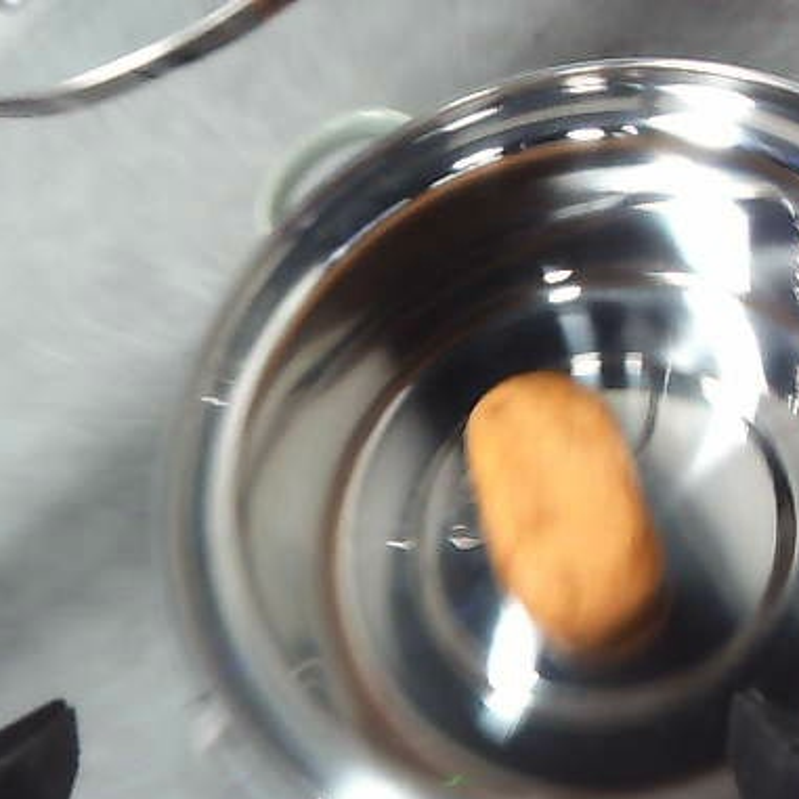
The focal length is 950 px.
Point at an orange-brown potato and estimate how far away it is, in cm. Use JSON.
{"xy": [569, 533], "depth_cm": 28.5}
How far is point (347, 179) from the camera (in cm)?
31.4
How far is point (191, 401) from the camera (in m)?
0.31
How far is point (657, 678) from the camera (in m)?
0.33
